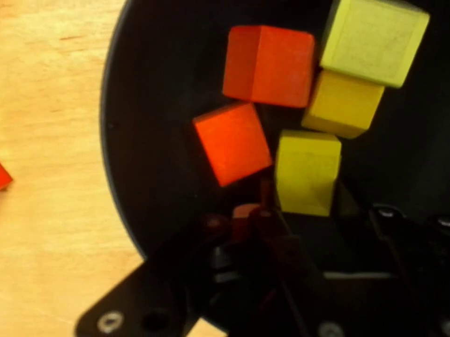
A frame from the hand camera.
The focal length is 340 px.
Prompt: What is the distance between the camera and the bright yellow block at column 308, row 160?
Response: 15.3 cm, roughly.

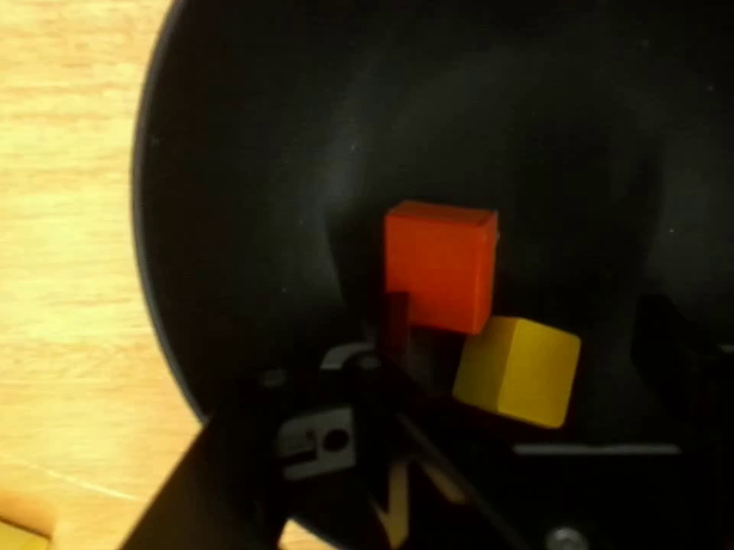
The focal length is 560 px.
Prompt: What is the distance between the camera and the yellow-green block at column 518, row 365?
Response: 15.0 cm, roughly.

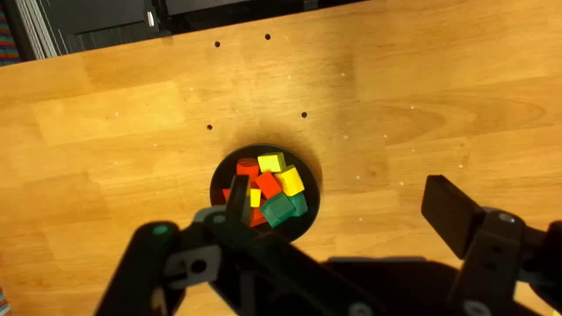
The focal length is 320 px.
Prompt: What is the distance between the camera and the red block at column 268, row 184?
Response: 51.3 cm, roughly.

